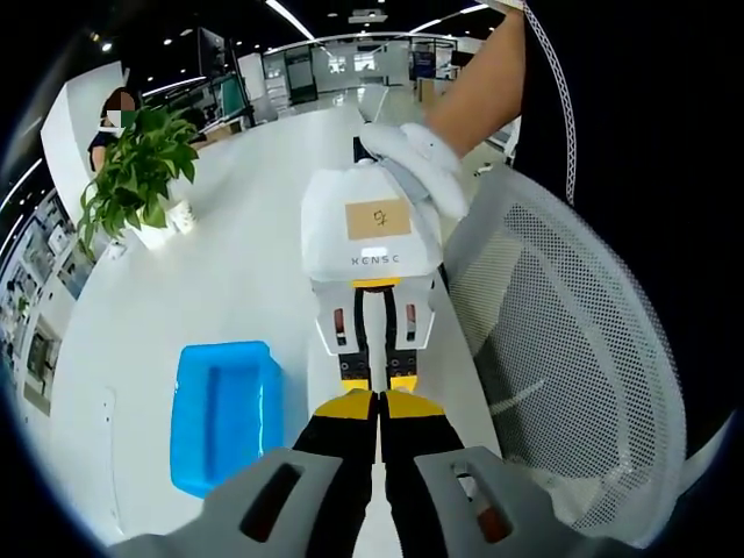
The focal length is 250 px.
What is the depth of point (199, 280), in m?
0.349
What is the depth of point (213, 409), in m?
0.209
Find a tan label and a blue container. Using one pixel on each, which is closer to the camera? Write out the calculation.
Tan label: pixel (370, 220), depth ≈ 11.5 cm
Blue container: pixel (228, 413), depth ≈ 21.0 cm
Depths: 11.5 < 21.0
Answer: tan label
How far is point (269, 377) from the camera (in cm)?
21.0
